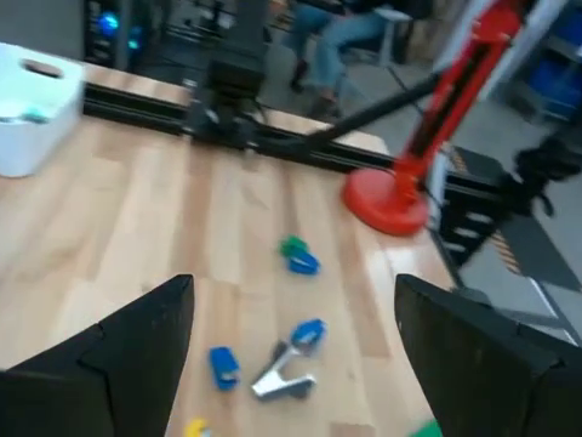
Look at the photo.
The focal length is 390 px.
Q1. Give me the difference in range between the spot at (458, 262) and the spot at (214, 163), the first being farther. Use a full sentence.
A1. In this image, the spot at (458, 262) is behind the spot at (214, 163) by roughly 27.4 centimeters.

Q2. Give me the difference in range between the spot at (16, 344) and the spot at (531, 365), the first being farther. Use a full sentence.
A2. In this image, the spot at (16, 344) is behind the spot at (531, 365) by roughly 25.6 centimeters.

Q3. Give me the difference in range between the spot at (520, 79) and the spot at (64, 155), the first being farther. Use a full sentence.
A3. In this image, the spot at (520, 79) is behind the spot at (64, 155) by roughly 421.0 centimeters.

Q4. How far away does the spot at (100, 227) sit from the point where this was shot? Use a full sentence.
A4. The camera's distance to the spot at (100, 227) comes out to 44.6 centimeters.

